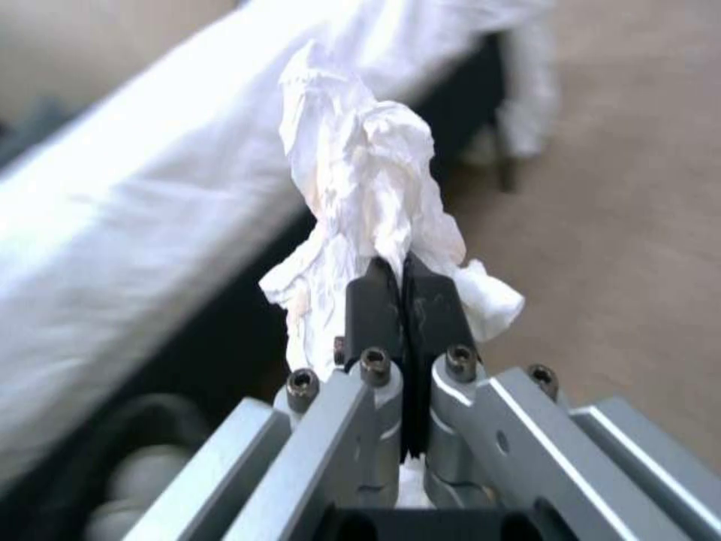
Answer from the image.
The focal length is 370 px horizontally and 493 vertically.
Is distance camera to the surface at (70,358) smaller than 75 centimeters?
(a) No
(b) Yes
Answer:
(b)
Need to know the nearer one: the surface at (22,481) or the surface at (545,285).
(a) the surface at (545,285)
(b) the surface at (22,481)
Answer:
(b)
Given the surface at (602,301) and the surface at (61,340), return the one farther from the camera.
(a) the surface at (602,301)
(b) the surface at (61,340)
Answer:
(a)
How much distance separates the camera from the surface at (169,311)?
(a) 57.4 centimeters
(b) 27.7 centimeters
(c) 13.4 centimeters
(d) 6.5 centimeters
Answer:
(a)
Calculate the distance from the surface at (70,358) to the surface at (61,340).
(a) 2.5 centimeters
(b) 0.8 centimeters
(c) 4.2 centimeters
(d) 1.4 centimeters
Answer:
(a)
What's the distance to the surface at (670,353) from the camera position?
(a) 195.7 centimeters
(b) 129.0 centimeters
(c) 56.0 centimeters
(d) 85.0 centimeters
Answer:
(c)
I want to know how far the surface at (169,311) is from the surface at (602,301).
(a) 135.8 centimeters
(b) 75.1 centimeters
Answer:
(b)
